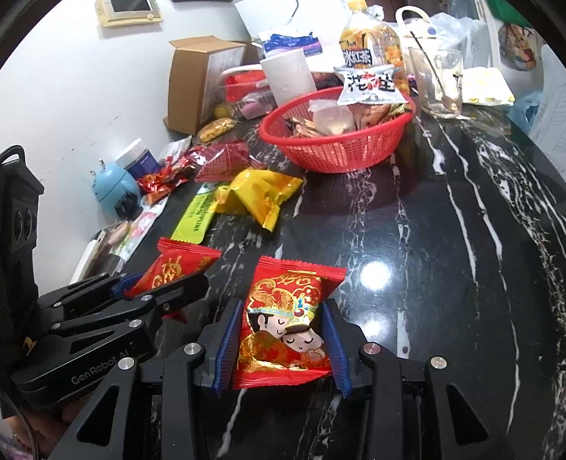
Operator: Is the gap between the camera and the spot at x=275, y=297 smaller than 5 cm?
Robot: No
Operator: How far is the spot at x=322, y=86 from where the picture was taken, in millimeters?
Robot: It's about 476 mm away.
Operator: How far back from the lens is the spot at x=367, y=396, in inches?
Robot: Roughly 2.3 in from the viewpoint.
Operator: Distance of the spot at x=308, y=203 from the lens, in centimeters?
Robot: 22.2 cm.
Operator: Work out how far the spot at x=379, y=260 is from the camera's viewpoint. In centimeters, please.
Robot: Estimated at 15.5 cm.
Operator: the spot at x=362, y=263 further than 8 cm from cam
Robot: Yes
